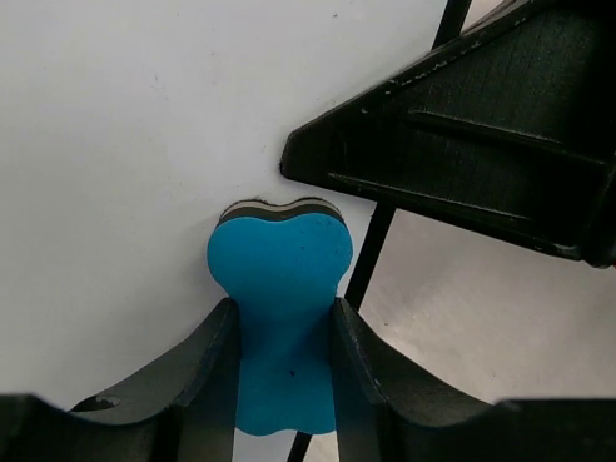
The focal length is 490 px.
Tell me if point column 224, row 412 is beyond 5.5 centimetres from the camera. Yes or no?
Yes.
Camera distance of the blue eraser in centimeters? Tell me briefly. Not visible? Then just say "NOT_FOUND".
From the lens, the blue eraser is about 13.1 centimetres away.
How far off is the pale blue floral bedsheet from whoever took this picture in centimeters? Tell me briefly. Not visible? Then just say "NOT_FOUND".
NOT_FOUND
